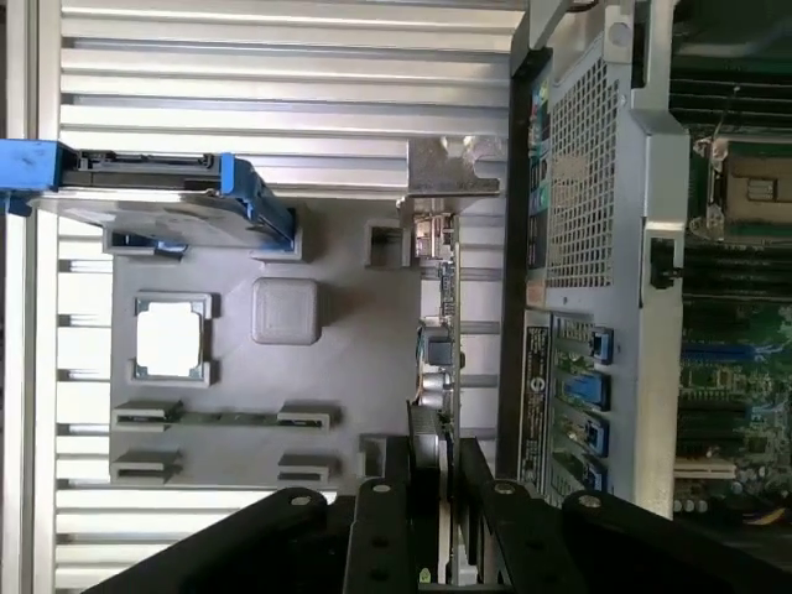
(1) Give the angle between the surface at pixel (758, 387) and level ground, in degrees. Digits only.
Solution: 3
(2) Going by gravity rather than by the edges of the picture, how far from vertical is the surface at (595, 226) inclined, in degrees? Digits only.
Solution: 2
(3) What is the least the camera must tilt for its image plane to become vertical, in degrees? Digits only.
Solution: 88
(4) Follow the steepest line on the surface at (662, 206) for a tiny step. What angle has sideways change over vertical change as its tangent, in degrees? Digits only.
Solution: 87
